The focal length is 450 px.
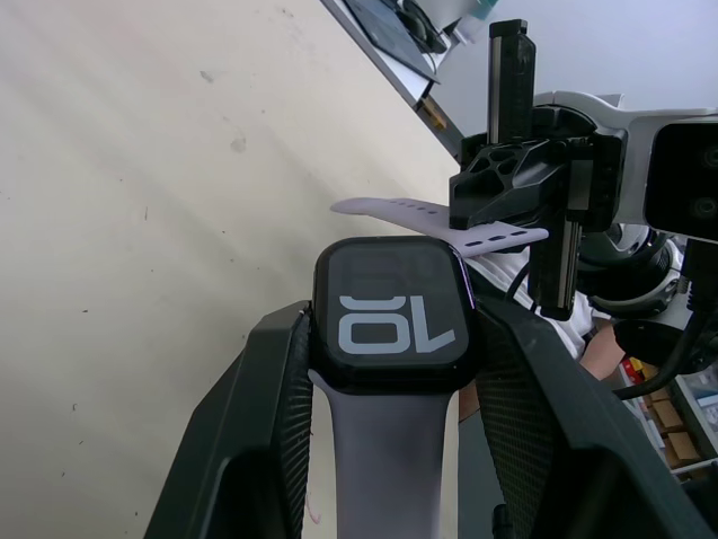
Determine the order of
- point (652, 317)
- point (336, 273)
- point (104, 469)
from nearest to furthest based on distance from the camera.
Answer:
1. point (336, 273)
2. point (104, 469)
3. point (652, 317)

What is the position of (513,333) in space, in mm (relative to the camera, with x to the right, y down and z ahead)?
(26, 11, 76)

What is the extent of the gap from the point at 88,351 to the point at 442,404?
12.4 centimetres

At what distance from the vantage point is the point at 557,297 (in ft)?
0.610

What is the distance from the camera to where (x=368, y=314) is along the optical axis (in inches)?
3.64

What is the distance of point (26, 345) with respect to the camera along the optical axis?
136 millimetres

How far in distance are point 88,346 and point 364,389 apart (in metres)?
0.113

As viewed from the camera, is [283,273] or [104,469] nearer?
[104,469]

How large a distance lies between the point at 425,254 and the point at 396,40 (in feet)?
2.721

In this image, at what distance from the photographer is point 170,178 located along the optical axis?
0.713ft

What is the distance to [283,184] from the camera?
11.36 inches

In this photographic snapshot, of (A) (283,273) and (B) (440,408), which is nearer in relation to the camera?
(B) (440,408)

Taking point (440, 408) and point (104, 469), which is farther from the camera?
point (104, 469)

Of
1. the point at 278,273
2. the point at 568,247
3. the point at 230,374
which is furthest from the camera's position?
the point at 278,273

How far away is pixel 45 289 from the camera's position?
0.489 ft

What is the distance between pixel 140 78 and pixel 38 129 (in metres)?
0.078

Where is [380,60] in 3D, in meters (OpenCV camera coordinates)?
(0.034, -0.342, 0.719)

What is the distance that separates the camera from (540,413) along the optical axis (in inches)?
2.42

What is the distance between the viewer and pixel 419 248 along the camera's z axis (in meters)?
0.106

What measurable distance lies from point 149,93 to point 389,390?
0.229 meters

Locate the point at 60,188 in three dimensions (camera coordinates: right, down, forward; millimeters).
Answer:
(-118, -32, 172)

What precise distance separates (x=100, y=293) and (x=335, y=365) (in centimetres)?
12.0

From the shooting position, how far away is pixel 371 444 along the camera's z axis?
0.292 feet
